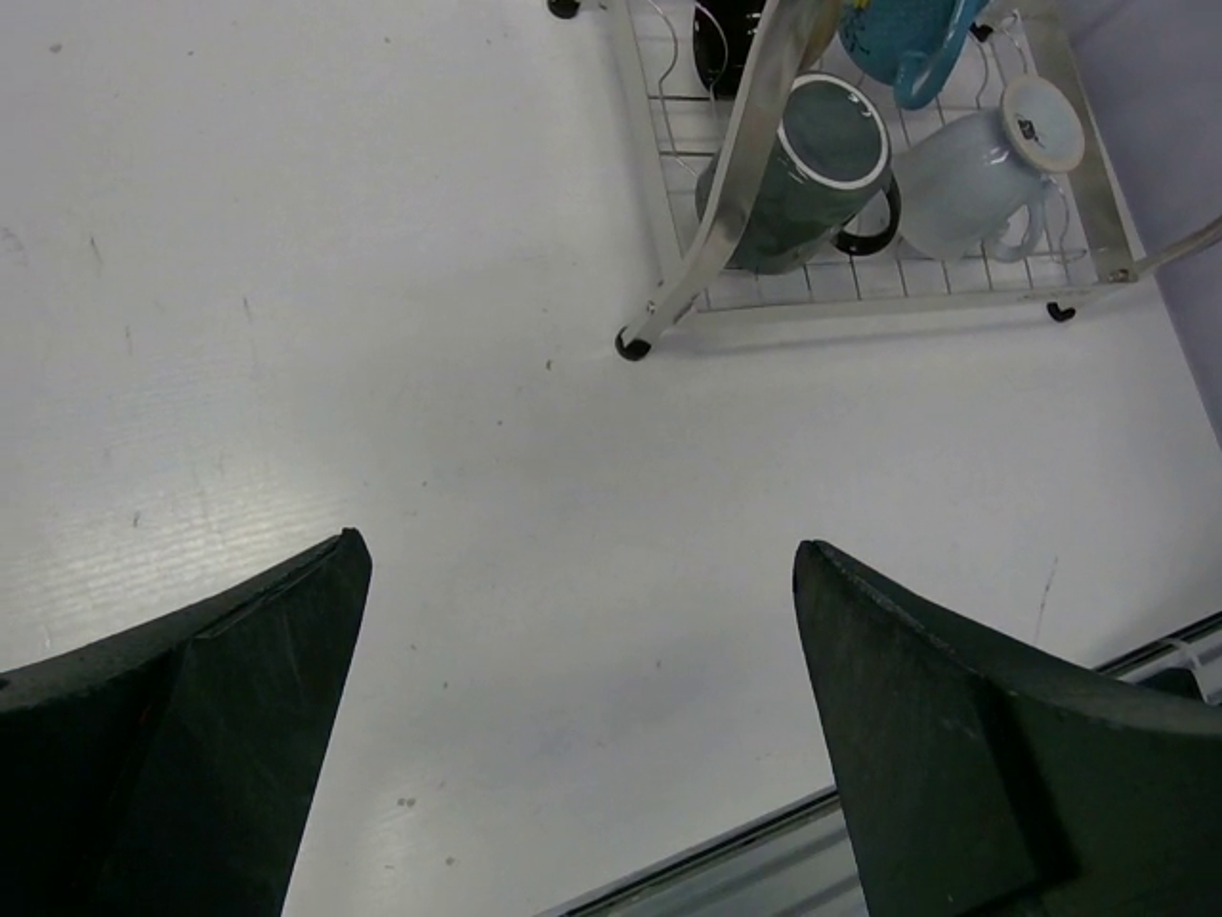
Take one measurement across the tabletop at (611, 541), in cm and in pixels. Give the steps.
Real size ≈ 55.0 cm
Edge pixels: (611, 58), (611, 879)
Size in pixels = 879 − 58 = 821 px
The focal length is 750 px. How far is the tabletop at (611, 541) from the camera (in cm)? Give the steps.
Distance = focal length × real size / size in pixels = 750 × 55.0 / 821 = 50.2 cm
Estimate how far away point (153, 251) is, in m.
0.43
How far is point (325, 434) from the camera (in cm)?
43.9
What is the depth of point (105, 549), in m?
0.40
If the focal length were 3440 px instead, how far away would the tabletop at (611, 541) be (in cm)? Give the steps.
Distance = focal length × real size / size in pixels = 3440 × 55.0 / 821 = 230.5 cm
